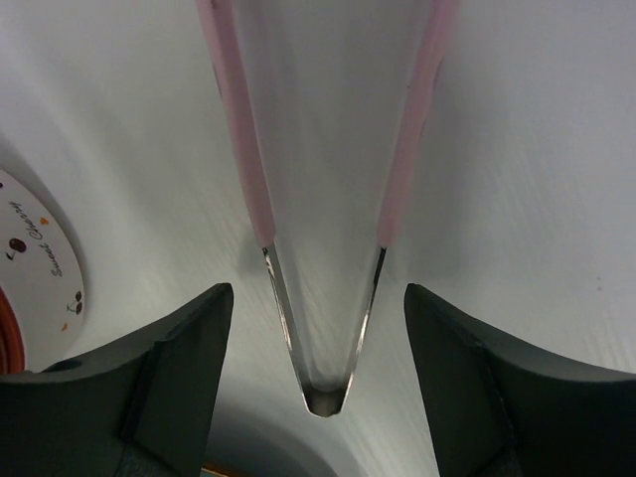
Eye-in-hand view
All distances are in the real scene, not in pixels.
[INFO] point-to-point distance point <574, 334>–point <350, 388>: 97mm
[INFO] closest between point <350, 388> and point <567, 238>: Point <567, 238>
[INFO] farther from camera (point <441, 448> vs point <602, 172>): Point <602, 172>
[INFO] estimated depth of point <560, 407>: 52mm
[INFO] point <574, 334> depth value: 157mm
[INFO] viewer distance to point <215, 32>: 127mm
